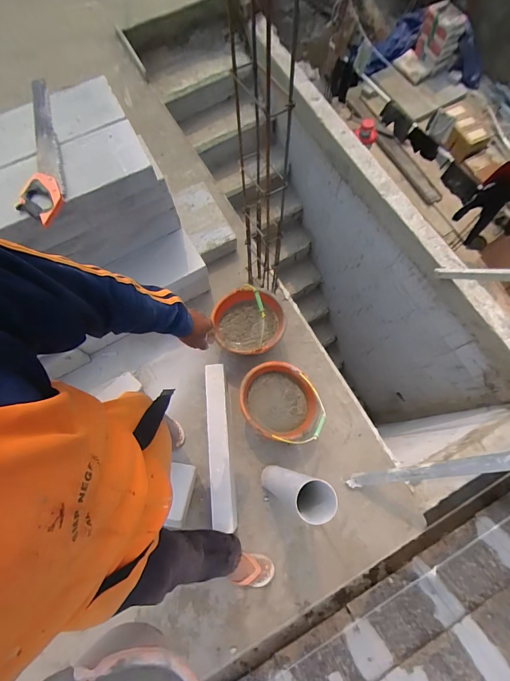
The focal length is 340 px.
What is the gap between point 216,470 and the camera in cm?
123.0

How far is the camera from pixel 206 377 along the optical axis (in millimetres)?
1374

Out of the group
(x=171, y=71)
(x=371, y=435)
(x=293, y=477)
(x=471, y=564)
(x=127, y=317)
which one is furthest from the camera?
(x=171, y=71)

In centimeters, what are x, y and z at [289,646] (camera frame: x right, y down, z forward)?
(17.9, 158.4, 170.8)

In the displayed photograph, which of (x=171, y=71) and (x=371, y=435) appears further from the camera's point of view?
(x=171, y=71)

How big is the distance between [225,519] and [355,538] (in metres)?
0.504

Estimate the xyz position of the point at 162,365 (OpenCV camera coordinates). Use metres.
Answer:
(-0.405, 0.110, 1.467)

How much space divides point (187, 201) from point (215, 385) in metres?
0.920

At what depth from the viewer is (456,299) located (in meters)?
1.795

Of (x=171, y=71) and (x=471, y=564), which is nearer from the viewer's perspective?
(x=471, y=564)

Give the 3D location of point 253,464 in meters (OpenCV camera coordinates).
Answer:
(-0.007, 0.502, 1.352)

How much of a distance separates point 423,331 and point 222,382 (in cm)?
155.8

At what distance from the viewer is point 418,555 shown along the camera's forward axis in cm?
175.8

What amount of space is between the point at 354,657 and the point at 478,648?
1.789 ft

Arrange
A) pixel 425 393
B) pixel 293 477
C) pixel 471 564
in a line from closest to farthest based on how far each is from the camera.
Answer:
pixel 293 477 → pixel 471 564 → pixel 425 393

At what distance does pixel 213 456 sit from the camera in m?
1.255

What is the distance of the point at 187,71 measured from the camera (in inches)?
86.94

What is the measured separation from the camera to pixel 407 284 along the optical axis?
216.4 cm

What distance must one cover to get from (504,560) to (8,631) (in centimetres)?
219.5

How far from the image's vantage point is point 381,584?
1741mm

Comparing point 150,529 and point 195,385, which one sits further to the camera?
point 195,385

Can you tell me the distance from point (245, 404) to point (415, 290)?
4.707ft

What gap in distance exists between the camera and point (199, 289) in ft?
4.937
